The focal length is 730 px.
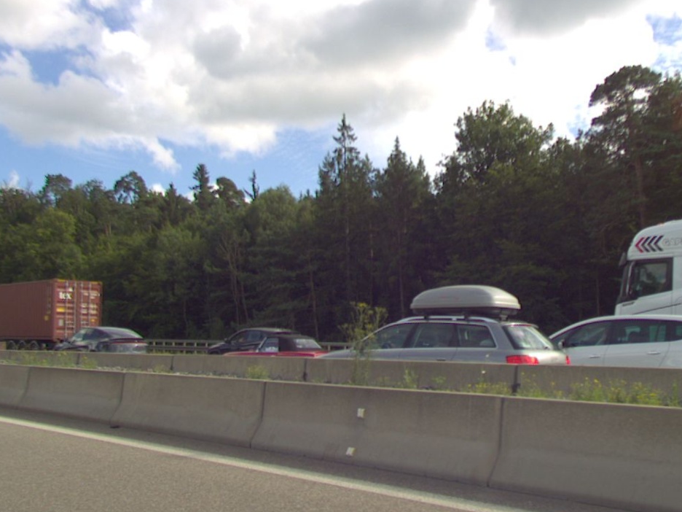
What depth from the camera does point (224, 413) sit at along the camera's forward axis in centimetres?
950

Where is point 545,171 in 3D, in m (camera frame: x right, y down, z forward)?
(16.07, -6.45, 56.86)

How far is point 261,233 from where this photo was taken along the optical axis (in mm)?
77206

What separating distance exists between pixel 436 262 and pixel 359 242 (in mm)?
8007

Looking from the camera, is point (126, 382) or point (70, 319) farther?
point (70, 319)

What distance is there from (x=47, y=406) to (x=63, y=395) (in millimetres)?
393

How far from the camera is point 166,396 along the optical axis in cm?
1059

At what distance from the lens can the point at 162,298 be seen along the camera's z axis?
256 feet

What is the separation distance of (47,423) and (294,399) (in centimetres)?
533

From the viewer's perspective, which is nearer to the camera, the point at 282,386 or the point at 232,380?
the point at 282,386

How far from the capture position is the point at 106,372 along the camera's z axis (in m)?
13.5

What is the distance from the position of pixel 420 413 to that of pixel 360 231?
6327 centimetres

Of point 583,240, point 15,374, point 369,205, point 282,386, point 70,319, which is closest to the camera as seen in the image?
point 282,386

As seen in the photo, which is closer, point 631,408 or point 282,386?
point 631,408

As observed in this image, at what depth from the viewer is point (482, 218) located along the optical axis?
5879 centimetres

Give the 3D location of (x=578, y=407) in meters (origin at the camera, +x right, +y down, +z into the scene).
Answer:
(2.05, 1.26, 6.09)

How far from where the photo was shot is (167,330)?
79.8 meters

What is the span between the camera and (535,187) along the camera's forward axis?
5365 cm

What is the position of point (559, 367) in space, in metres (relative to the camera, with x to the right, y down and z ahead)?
(2.33, 1.16, 7.58)

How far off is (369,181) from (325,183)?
5286 millimetres

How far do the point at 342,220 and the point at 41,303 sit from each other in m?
35.2

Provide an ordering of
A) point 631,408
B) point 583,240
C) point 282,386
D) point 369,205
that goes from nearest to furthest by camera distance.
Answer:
point 631,408 → point 282,386 → point 583,240 → point 369,205

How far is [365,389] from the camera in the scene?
25.8 ft
